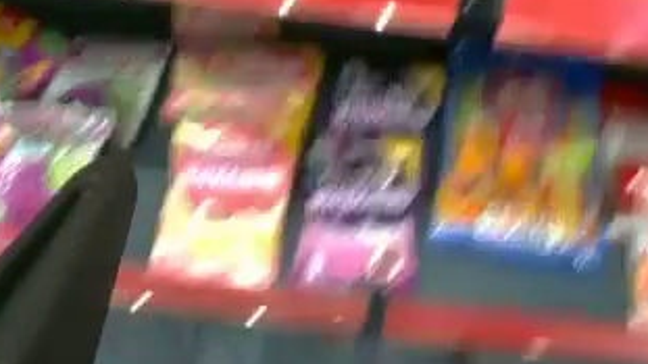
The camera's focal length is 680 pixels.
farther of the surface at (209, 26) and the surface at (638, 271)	the surface at (209, 26)
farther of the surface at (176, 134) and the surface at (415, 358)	the surface at (415, 358)
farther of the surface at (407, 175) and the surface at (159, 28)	the surface at (159, 28)
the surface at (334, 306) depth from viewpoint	0.626m
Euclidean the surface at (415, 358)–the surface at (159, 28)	0.591m
